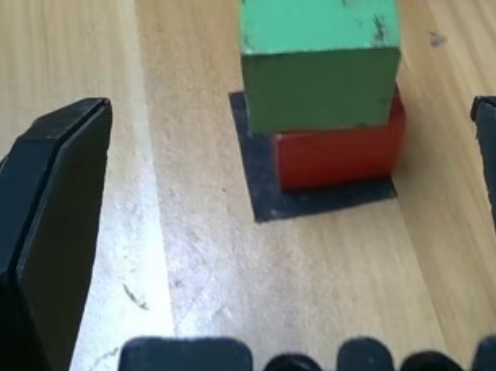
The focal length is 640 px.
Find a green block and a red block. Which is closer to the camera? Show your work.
Green block: pixel (319, 7), depth ~ 16.3 cm
Red block: pixel (311, 160), depth ~ 20.1 cm
Depths: 16.3 < 20.1
Closer: green block
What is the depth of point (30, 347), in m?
0.09
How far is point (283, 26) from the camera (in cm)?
16.1
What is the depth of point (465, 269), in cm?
19.8
